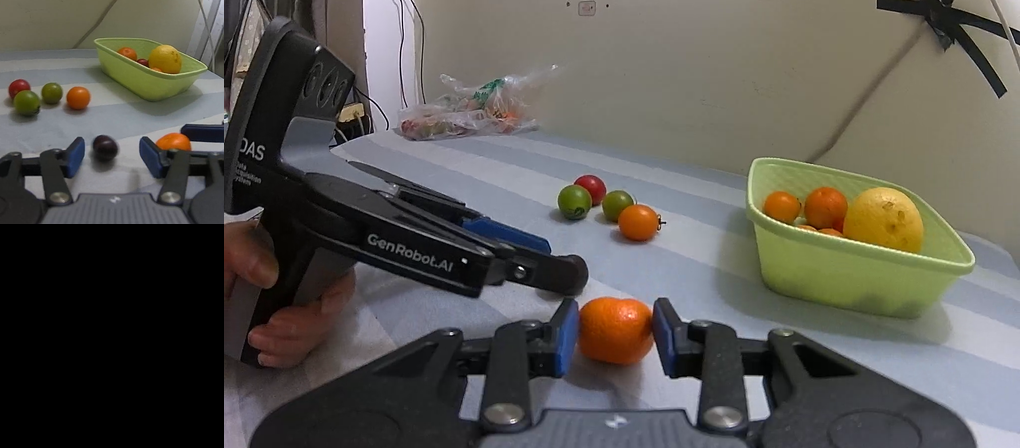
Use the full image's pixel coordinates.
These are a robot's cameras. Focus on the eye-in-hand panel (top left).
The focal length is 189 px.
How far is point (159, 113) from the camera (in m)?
0.265
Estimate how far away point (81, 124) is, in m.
0.213
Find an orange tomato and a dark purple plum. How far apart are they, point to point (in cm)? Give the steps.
Orange tomato: pixel (78, 97), depth: about 22.3 cm
Dark purple plum: pixel (105, 147), depth: about 16.0 cm
Offset across the image: about 5.6 cm
Depth offset = 22.3 - 16.0 = 6.3 cm
Total distance = sqrt(offset across the image^2 + depth offset^2) = sqrt(5.6^2 + 6.3^2) = 8.4 cm
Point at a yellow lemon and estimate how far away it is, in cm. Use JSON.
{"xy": [165, 59], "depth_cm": 32.1}
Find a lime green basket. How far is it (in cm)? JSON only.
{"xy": [163, 86], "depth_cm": 26.0}
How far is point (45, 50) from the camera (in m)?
0.429
